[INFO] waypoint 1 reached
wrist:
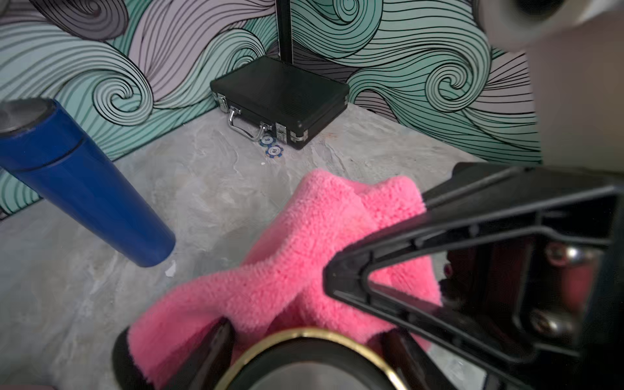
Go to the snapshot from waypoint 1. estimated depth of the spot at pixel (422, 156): 19.1 inches.
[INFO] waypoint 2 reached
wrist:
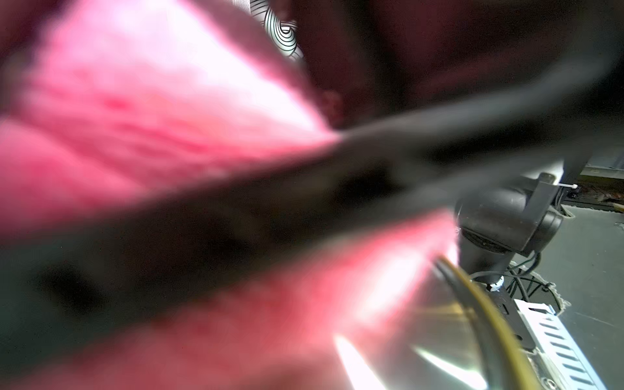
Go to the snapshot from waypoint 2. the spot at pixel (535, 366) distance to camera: 8.8 inches.
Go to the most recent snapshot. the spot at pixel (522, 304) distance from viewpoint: 11.1 inches.
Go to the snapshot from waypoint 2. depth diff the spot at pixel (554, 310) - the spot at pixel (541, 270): -2.3 inches.
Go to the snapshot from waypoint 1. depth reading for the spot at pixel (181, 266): 13.3 inches.
